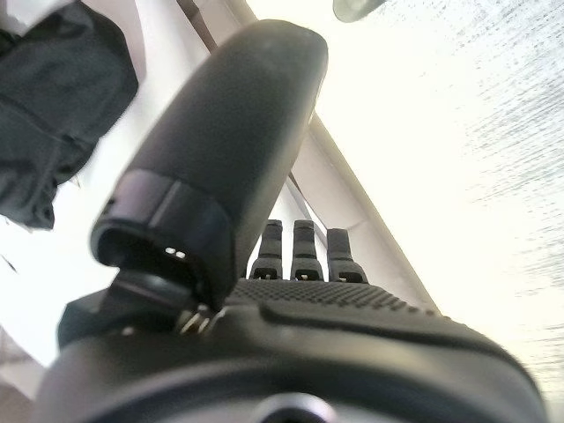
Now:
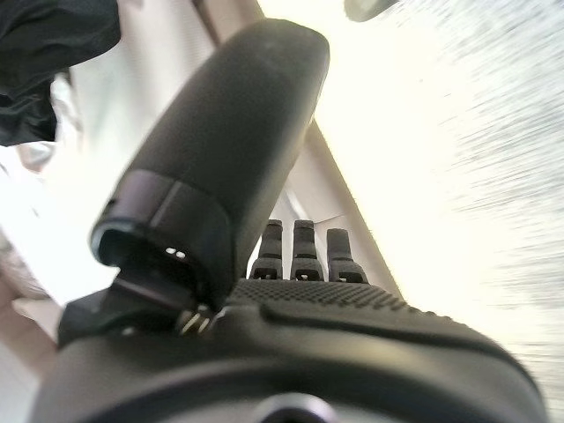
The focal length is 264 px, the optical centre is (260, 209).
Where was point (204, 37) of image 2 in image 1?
[198, 47]
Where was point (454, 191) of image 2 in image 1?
[467, 181]
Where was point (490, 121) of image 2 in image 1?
[497, 106]
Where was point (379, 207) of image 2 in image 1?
[390, 208]
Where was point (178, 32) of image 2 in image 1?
[170, 44]
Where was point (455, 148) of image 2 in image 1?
[464, 138]
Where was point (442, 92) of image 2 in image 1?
[445, 84]
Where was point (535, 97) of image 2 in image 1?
[539, 77]
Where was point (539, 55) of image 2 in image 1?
[539, 36]
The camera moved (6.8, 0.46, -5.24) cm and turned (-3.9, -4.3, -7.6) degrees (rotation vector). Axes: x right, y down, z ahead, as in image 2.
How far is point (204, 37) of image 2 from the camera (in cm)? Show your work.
Same point in image 1: (198, 47)
Lens distortion: small
Without the rotation = (198, 47) rotated by (3.9, 4.3, 7.6) degrees = (240, 18)
Shift in x = 240 - 204 = 36 px
Pixels from centre = 240 - 260 = -20 px
Depth = (focal length * move right - pixels from centre * move ahead) / shift = (264 * 6.8 - (-20) * (-5.24)) / 36 = (1795.2 - 104.8) / 36 = 1690.4 / 36 = 47.0 cm
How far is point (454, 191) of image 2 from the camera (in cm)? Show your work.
Same point in image 1: (467, 181)
Lens distortion: small
Without the rotation = (467, 181) rotated by (3.9, 4.3, 7.6) degrees = (506, 191)
Shift in x = 506 - 454 = 52 px
Pixels from centre = 506 - 260 = 246 px
Depth = (focal length * move right - pixels from centre * move ahead) / shift = (264 * 6.8 - 246 * (-5.24)) / 52 = (1795.2 - (-1289.04)) / 52 = 3084.24 / 52 = 59.3 cm
